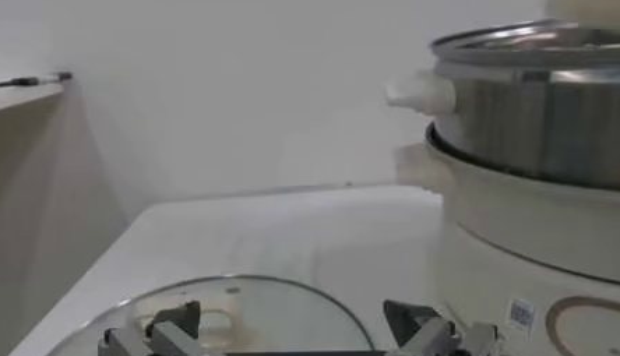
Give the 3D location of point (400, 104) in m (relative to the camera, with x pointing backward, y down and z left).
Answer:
(-0.341, -0.053, -0.064)

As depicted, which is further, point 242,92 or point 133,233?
point 242,92

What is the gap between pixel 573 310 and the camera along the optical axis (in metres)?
0.289

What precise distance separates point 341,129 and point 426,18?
18.7cm

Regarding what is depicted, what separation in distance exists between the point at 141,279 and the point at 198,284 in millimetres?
78

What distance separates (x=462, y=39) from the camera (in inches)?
17.12

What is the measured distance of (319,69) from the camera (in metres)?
0.672

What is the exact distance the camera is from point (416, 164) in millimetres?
373

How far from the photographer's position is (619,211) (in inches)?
10.19

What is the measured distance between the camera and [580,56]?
24.8 centimetres

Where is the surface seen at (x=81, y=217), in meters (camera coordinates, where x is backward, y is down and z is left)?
(-0.747, 0.066, 0.390)

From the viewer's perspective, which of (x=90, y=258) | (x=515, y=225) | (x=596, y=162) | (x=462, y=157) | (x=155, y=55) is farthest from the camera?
(x=90, y=258)

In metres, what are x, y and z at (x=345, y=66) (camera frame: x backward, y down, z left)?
(-0.670, -0.158, -0.049)

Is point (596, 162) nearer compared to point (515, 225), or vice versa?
point (596, 162)

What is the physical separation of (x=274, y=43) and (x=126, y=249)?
35.1 centimetres

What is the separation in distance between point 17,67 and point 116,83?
0.532 feet

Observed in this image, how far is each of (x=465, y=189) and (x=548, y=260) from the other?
70 millimetres

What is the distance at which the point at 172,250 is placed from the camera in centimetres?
56.3

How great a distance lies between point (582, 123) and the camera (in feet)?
0.839

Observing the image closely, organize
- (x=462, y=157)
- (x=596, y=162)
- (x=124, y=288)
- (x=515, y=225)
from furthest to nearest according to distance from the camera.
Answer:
(x=124, y=288), (x=462, y=157), (x=515, y=225), (x=596, y=162)

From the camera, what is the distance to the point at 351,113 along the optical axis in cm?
69.1

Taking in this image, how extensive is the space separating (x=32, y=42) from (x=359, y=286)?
606 millimetres

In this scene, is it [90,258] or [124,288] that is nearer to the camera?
[124,288]
